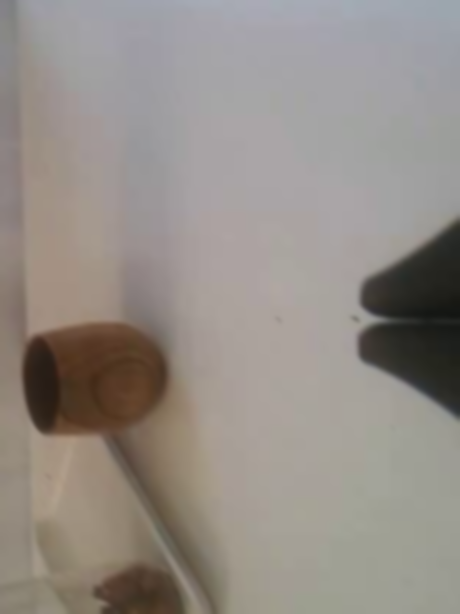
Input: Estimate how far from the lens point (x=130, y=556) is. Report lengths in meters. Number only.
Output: 0.532
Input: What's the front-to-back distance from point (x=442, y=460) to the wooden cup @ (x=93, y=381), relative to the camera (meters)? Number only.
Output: 0.145
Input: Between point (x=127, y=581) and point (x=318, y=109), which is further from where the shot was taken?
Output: point (x=127, y=581)
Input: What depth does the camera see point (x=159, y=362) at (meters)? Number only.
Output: 0.476
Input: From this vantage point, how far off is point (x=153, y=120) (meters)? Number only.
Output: 0.479
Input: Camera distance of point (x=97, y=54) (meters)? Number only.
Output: 0.542
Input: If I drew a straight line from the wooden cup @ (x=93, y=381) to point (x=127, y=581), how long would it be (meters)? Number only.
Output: 0.136
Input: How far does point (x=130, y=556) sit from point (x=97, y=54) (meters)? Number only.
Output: 0.364
